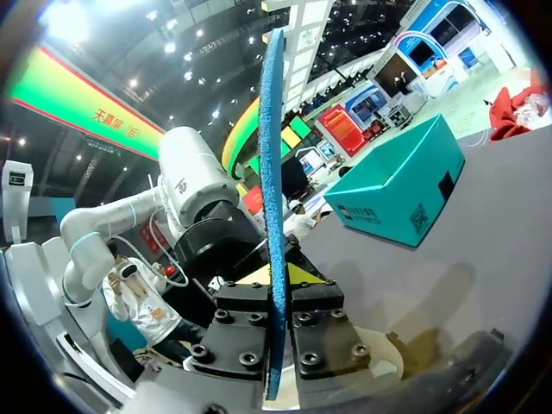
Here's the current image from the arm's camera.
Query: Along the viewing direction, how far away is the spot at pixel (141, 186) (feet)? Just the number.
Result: 20.0
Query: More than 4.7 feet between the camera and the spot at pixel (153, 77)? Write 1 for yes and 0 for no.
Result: 1
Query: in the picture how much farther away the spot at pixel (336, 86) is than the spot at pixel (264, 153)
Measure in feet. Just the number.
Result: 25.2
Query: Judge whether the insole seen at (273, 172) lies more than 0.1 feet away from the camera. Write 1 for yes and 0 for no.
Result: 1
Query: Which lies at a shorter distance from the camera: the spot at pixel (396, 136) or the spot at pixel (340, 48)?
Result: spot at pixel (396, 136)
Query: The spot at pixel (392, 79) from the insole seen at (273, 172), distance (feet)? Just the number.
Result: 23.4
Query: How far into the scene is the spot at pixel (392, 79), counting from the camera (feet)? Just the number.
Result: 14.6
